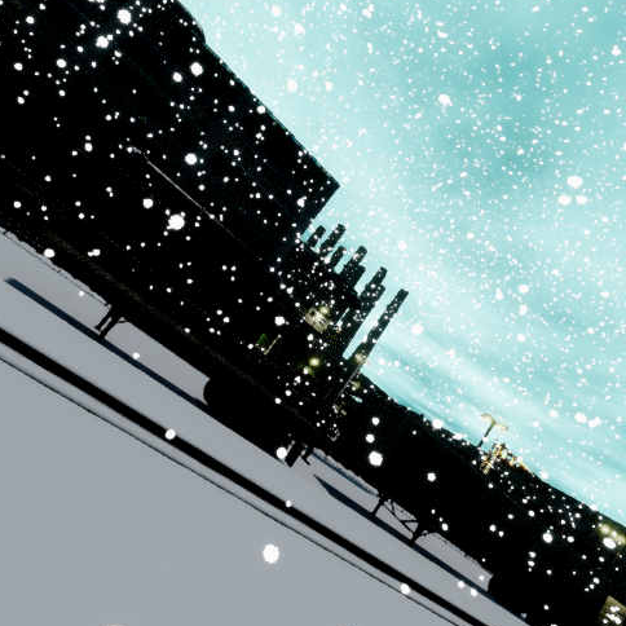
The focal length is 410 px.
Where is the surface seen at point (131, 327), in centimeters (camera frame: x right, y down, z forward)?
(-695, 53, 1515)

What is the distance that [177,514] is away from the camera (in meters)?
5.30

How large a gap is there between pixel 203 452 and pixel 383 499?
13.1 metres

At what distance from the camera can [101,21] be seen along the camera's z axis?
69.3 ft

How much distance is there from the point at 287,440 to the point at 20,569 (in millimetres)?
10085

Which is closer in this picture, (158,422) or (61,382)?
(61,382)

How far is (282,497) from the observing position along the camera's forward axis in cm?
834

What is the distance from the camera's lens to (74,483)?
4213 millimetres

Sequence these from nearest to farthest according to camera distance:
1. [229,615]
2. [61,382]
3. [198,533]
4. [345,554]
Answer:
[229,615] → [198,533] → [61,382] → [345,554]

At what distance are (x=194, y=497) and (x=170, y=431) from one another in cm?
123

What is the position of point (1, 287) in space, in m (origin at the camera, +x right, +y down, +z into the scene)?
(-5.97, -0.49, 7.35)

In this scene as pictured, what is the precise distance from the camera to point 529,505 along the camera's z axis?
66037 millimetres

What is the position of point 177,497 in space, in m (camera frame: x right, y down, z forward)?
(-1.88, 2.50, 5.72)

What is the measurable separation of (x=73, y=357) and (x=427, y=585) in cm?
962

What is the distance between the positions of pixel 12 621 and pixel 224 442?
21.4 feet

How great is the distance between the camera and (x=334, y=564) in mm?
8057

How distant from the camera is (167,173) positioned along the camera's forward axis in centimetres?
2406

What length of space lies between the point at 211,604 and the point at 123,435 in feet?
9.60

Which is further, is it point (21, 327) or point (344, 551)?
point (344, 551)

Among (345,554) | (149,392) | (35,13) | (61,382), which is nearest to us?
(61,382)

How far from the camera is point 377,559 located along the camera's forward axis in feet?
31.8

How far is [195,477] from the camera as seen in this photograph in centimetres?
682

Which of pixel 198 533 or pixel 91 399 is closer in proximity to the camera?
pixel 198 533
